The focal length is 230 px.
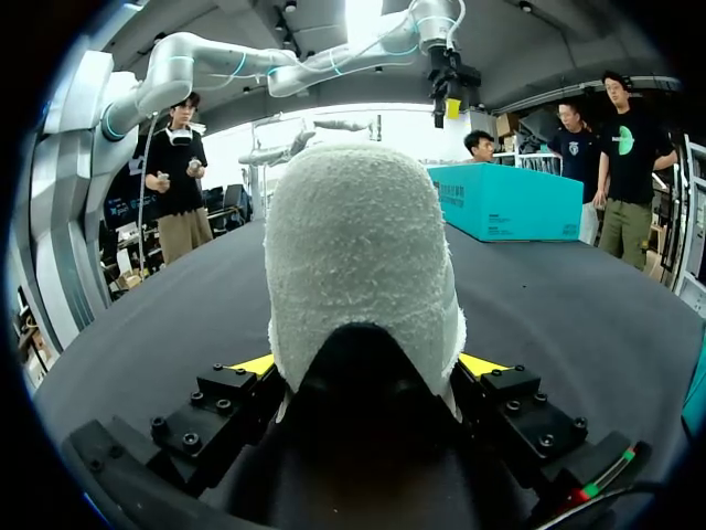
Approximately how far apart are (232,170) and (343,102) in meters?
2.693

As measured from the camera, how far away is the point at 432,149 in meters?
3.877

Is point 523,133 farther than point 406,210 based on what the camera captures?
Yes

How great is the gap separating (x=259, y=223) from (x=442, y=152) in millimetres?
4175

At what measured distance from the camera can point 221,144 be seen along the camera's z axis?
372.7 cm

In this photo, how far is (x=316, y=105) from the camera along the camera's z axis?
3703mm

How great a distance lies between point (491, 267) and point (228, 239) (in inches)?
24.58

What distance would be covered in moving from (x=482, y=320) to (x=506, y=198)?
0.931 feet

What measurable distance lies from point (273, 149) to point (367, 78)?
353.1cm

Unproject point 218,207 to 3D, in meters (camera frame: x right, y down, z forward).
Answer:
(-2.936, -1.253, 3.675)

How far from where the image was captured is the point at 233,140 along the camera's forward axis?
147.42 inches

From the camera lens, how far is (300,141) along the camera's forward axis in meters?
1.384

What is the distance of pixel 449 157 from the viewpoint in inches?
153.24

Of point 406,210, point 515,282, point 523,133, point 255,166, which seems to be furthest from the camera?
point 523,133

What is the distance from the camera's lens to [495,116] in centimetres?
372.3

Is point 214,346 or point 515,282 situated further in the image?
point 515,282

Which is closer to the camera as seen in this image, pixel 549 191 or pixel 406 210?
pixel 406 210

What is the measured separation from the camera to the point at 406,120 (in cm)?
381.3

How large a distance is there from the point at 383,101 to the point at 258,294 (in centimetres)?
486.1

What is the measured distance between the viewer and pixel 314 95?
3620mm

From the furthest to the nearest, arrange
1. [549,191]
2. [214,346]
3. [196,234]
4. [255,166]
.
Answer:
[255,166] > [196,234] > [549,191] > [214,346]

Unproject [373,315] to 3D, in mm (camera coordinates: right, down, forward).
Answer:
(1, 11, 59)

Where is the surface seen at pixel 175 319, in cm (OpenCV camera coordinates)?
(-21.2, 5.2, 18.3)
